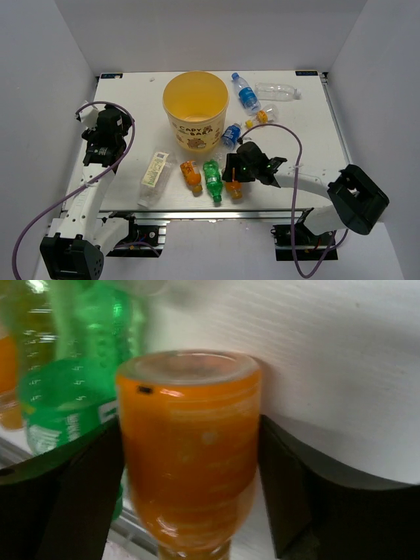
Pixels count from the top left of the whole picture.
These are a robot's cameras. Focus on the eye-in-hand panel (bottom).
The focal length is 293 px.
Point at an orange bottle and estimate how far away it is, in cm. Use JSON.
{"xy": [189, 445], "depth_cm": 10.9}
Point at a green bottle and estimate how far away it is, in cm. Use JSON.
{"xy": [72, 378], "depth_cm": 13.8}
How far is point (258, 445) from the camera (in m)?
0.141
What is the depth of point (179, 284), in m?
0.150
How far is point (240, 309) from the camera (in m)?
0.142
